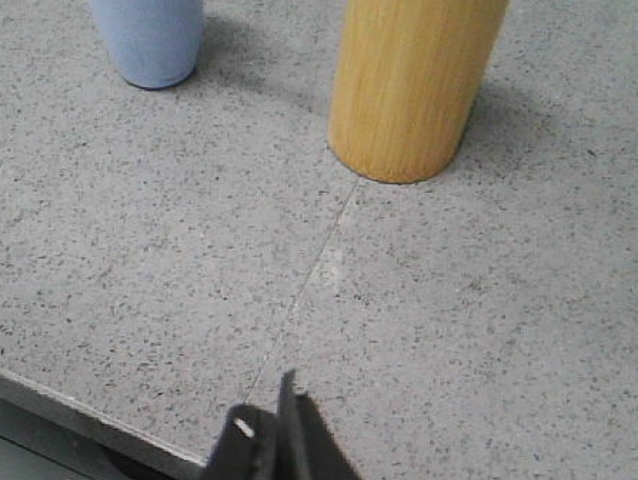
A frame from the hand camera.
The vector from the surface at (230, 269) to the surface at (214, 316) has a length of 0.031 m.
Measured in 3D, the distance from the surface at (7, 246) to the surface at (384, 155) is 0.218 m.
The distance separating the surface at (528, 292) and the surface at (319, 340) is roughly 0.117 m.
